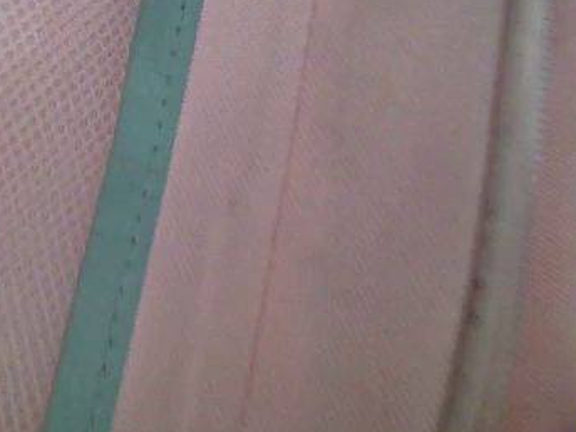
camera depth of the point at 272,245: 0.107 meters
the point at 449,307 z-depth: 0.107 meters
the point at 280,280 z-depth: 0.107 meters
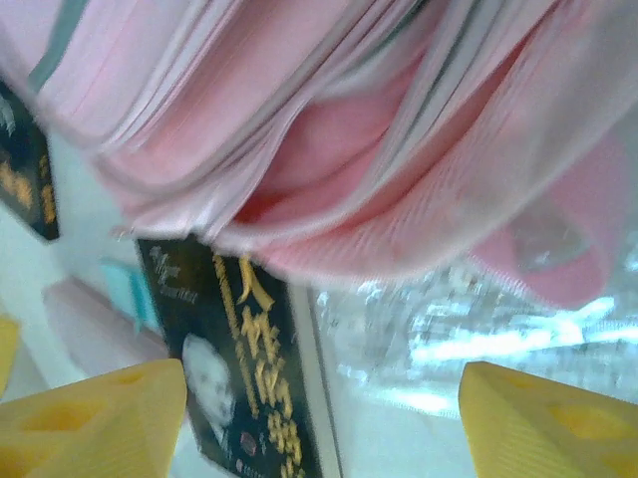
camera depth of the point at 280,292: 0.208 meters
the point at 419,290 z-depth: 0.176 meters
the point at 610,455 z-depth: 0.057 meters
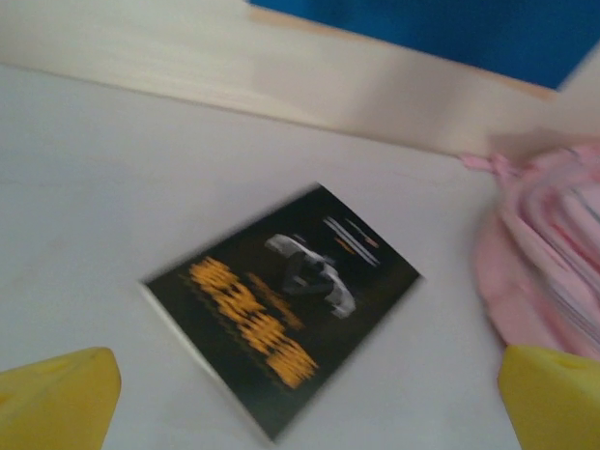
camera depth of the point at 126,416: 0.237 meters
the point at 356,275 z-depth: 0.346 meters
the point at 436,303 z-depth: 0.367 meters
